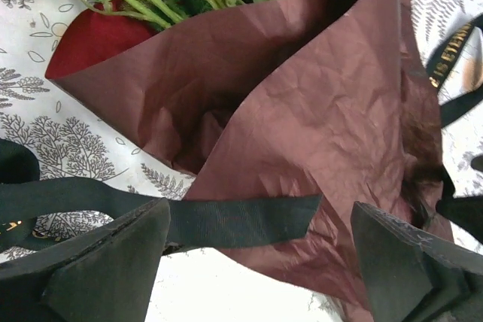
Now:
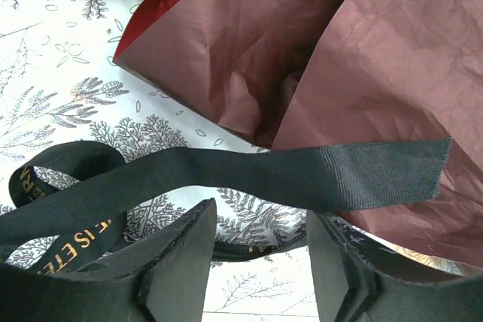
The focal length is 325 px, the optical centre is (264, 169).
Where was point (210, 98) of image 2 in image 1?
[139, 129]
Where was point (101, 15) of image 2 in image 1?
[24, 5]
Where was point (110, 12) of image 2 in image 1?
[36, 4]
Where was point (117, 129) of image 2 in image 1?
[33, 126]
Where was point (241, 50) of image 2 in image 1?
[172, 92]
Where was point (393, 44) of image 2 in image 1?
[289, 120]
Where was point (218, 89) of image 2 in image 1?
[147, 123]
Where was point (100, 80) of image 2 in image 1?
[17, 74]
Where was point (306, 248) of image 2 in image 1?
[200, 248]
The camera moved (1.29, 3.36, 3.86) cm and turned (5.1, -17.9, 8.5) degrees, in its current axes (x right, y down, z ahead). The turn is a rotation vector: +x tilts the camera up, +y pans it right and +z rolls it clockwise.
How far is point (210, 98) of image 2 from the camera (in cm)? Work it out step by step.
In image 1: (139, 129)
Lens distortion: small
Corrected for the turn = (139, 129) rotated by (-5.1, 17.9, -8.5) degrees = (244, 170)
Disparity in y = 170 - 98 = 72 px
Pixels from centre = 170 - 169 = 1 px
Depth = (focal length * move down - pixels from centre * move ahead) / disparity = (325 * 3.36 - 1 * 3.86) / 72 = (1092 - 3.86) / 72 = 1088.14 / 72 = 15.1 cm
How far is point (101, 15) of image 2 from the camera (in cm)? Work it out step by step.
In image 1: (24, 5)
Lens distortion: small
Corrected for the turn = (24, 5) rotated by (-5.1, 17.9, -8.5) degrees = (145, 85)
Disparity in y = 85 - 15 = 70 px
Pixels from centre = 85 - 169 = -84 px
Depth = (focal length * move down - pixels from centre * move ahead) / disparity = (325 * 3.36 - (-84) * 3.86) / 70 = (1092 - (-324.24)) / 70 = 1416.24 / 70 = 20.2 cm
